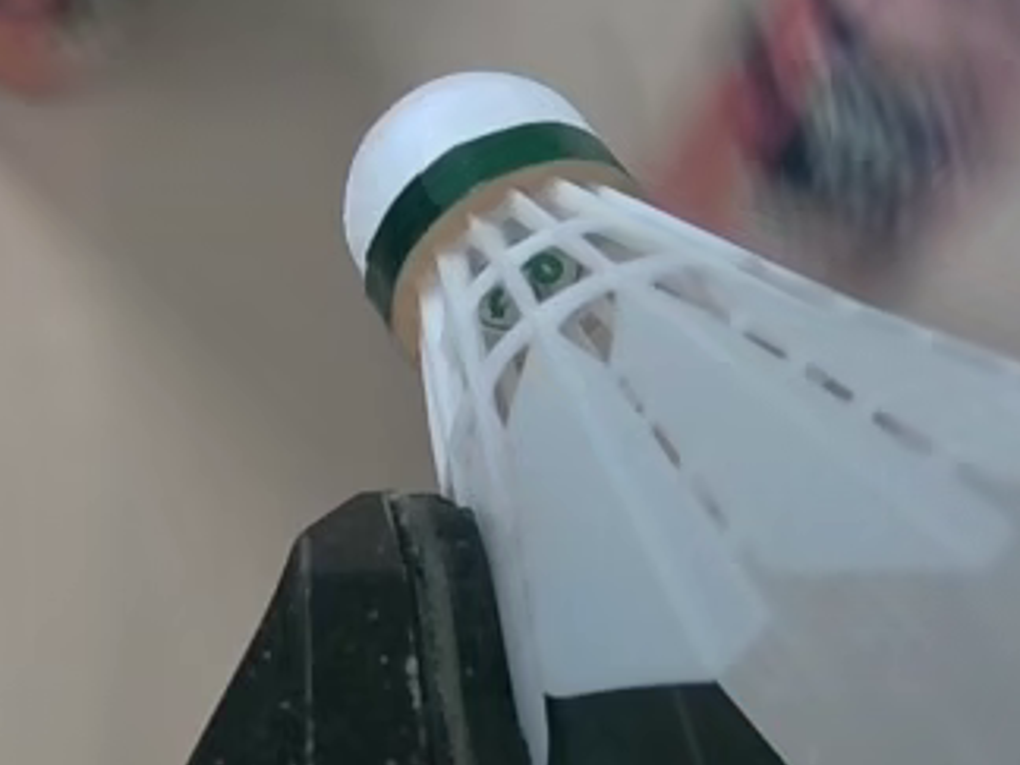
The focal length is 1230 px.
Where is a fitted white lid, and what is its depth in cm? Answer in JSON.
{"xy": [470, 105], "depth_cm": 11.2}
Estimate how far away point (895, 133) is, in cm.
24.2
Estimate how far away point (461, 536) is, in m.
0.07
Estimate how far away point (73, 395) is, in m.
0.24
